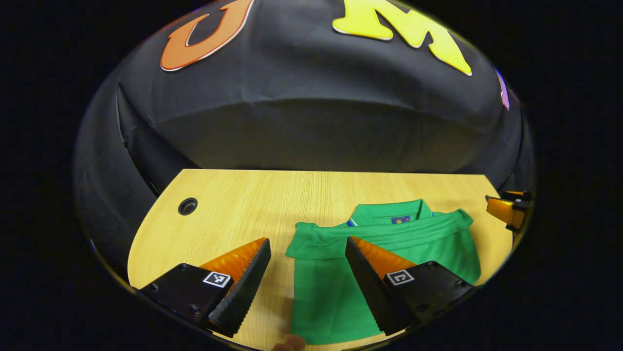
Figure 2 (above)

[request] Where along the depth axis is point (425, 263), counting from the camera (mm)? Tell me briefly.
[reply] That's 67 millimeters.
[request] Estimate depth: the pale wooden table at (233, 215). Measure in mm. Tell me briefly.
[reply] I'd estimate 260 millimeters.
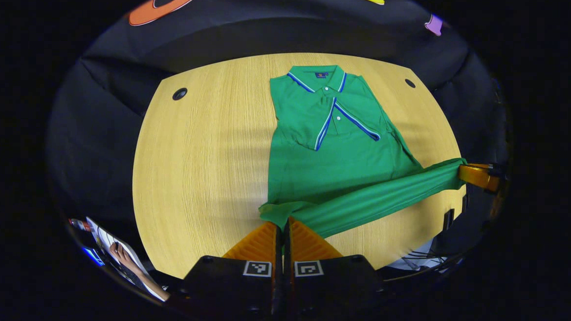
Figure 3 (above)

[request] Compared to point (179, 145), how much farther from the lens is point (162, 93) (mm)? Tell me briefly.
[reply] Around 57 millimeters, I think.
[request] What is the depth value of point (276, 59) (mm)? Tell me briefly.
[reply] Around 347 millimeters.
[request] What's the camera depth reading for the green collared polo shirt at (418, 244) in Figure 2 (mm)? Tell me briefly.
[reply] 186 millimeters from the camera.
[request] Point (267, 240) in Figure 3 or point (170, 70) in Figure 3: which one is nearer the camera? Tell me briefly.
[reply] Pretty sure it's point (267, 240) in Figure 3.
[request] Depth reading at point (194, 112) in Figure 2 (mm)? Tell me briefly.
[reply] About 229 millimeters from the camera.
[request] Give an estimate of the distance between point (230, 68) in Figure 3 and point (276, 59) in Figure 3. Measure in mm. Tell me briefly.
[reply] The distance is about 131 millimeters.
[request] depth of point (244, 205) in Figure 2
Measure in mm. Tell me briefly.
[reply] Approximately 278 millimeters.
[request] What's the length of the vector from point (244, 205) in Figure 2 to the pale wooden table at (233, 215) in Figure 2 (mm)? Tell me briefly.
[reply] 30 millimeters
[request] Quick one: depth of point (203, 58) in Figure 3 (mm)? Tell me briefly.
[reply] Somewhere near 350 millimeters.
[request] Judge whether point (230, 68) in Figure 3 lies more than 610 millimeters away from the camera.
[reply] no
